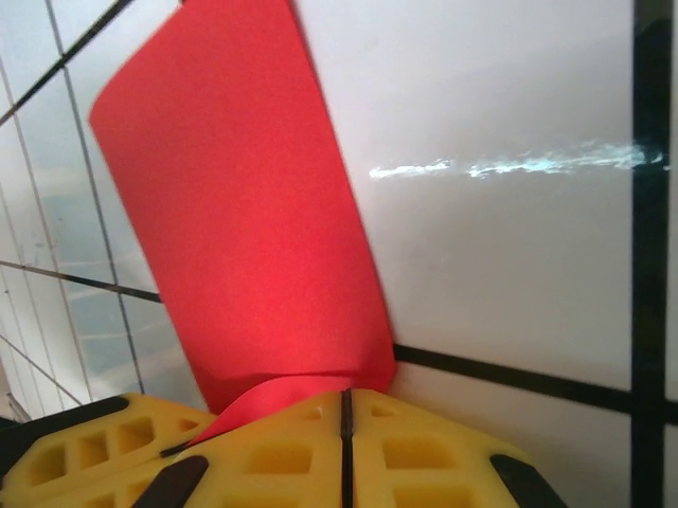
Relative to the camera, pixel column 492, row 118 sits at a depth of 2.5 inches.
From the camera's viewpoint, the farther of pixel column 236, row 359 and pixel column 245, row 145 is pixel column 236, row 359.
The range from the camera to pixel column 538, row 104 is 2.3 inches.
